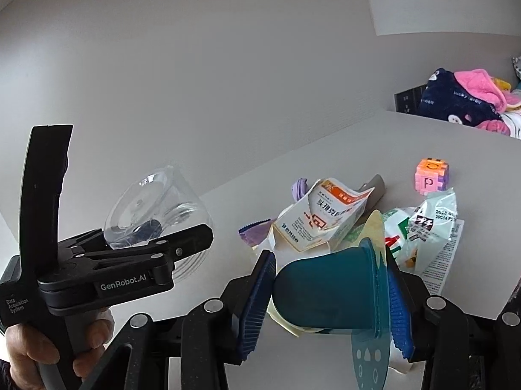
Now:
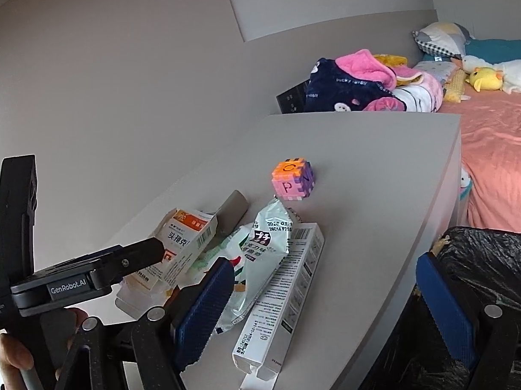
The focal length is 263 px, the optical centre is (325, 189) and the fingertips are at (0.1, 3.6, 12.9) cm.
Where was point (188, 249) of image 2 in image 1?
[346, 220]
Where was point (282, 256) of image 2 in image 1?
[446, 242]
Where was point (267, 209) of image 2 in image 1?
[440, 199]
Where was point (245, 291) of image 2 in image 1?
[415, 267]
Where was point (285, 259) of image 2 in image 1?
[445, 245]
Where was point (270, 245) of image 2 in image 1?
[433, 230]
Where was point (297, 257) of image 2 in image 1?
[451, 246]
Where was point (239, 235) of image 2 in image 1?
[396, 216]
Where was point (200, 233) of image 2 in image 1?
[354, 206]
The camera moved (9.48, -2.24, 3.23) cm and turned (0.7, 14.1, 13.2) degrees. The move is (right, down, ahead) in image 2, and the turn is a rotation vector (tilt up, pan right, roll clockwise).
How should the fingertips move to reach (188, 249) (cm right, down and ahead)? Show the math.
Match in image 1: (346, 220)
Lens distortion: too large to triangulate
Depth by eye ≈ 21.6 cm
Right of the camera ≈ -12.8 cm
Down from the camera ≈ 5.7 cm
From the fingertips = (right, down, depth) - fingertips = (-12.8, 5.7, 21.6) - (0.1, 3.6, 12.9) = (-12.9, 2.1, 8.7) cm
Between the fingers? no
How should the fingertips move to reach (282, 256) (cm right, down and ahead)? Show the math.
Match in image 1: (446, 242)
Lens distortion: too large to triangulate
Depth by eye ≈ 20.1 cm
Right of the camera ≈ -3.4 cm
Down from the camera ≈ 5.3 cm
From the fingertips = (right, down, depth) - fingertips = (-3.4, 5.3, 20.1) - (0.1, 3.6, 12.9) = (-3.5, 1.7, 7.2) cm
Between the fingers? no
